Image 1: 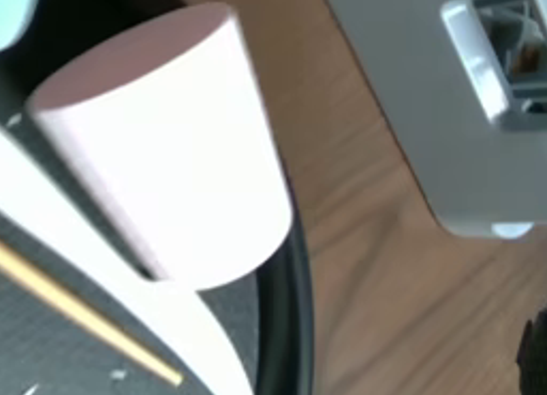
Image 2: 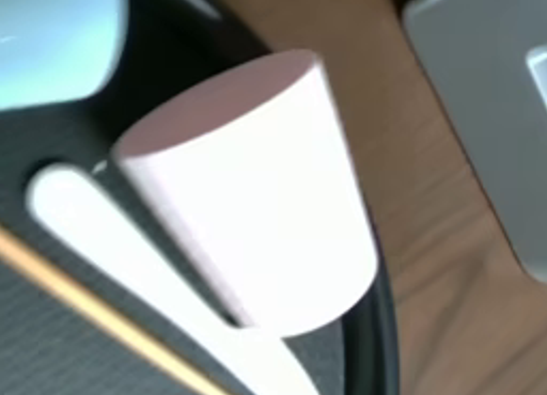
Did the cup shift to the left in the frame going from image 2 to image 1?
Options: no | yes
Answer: yes
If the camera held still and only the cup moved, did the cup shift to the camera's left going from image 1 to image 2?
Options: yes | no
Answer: no
